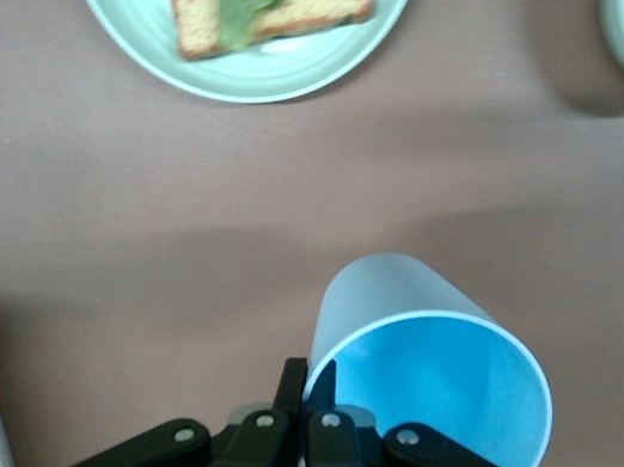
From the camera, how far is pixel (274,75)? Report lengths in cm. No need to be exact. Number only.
29

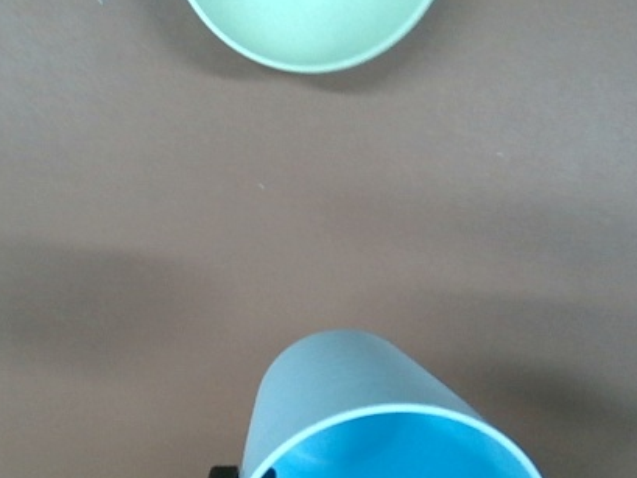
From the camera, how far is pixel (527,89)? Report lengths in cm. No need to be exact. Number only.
37

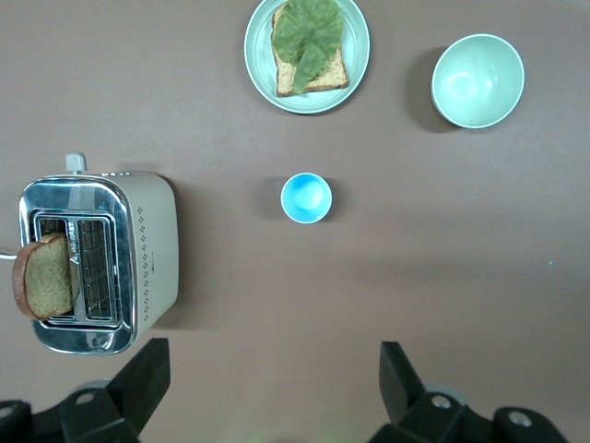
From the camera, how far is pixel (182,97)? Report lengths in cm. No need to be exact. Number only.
61

